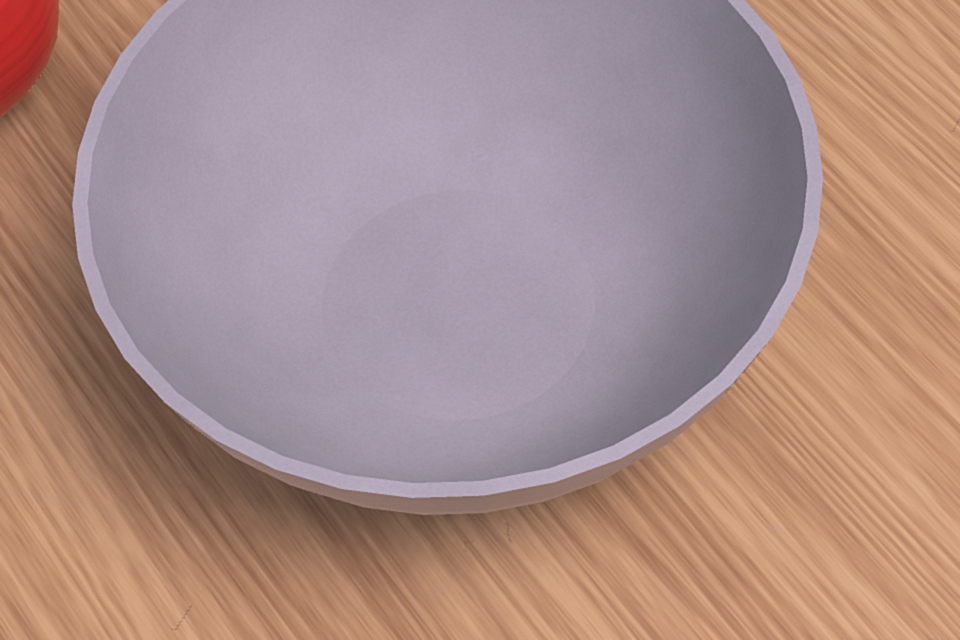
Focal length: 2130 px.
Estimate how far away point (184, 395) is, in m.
0.413
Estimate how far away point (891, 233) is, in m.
0.477
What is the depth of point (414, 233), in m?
0.477
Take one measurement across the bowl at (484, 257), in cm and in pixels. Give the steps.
Actual size ≈ 14.2 cm
Edge pixels: (78, 257), (809, 257)
Apparent size = 809 - 78 = 731 px
